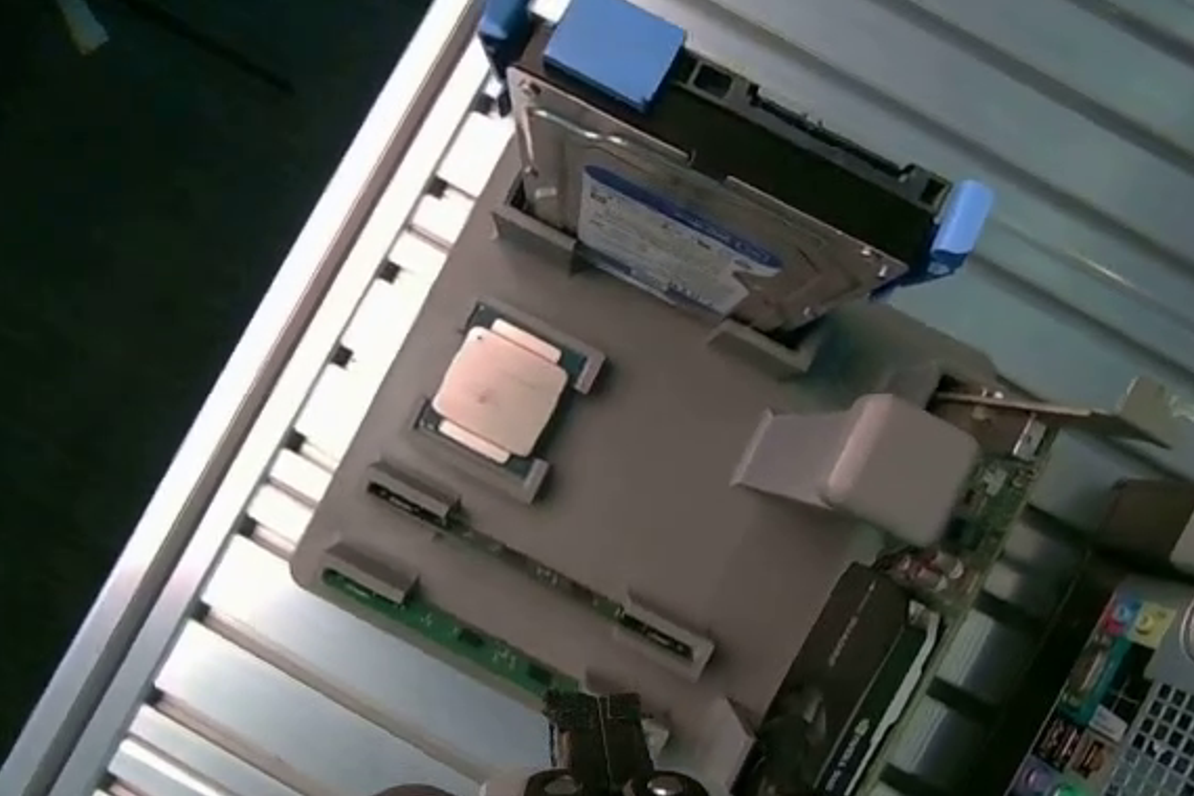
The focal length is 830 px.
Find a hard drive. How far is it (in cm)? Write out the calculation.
Location: (698, 189)
Edge pixels: (506, 78), (902, 284)
Apparent span = sqrt((902 - 506)^2 + (284 - 78)^2) = 446 px
Real span ≈ 10.5 cm
Distance = focal length * real span / apparent span = 830 * 10.5 / 446 = 19.5 cm
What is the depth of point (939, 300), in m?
0.337
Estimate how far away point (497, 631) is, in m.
0.326
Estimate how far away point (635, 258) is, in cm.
28.5
